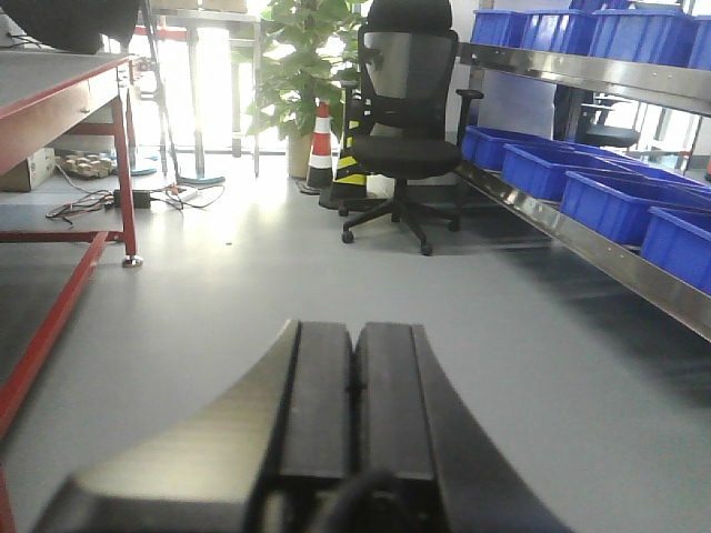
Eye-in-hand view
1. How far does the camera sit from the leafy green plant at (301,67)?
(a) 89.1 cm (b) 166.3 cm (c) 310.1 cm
(c)
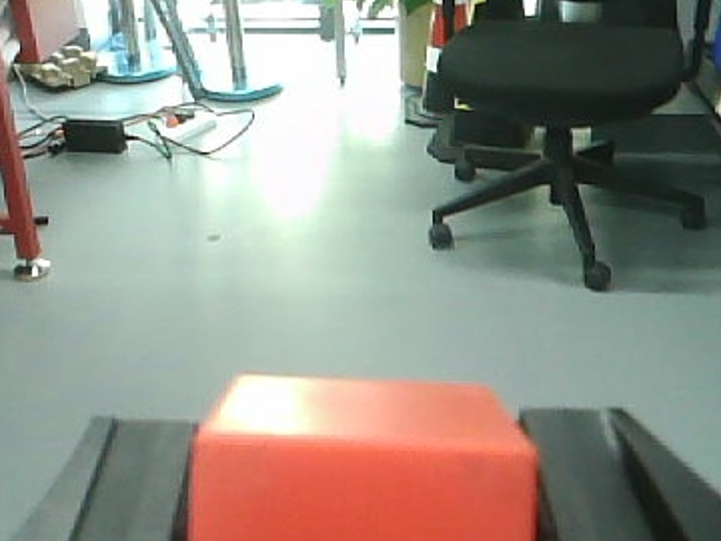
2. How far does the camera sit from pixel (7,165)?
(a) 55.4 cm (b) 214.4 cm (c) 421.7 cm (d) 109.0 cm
(b)
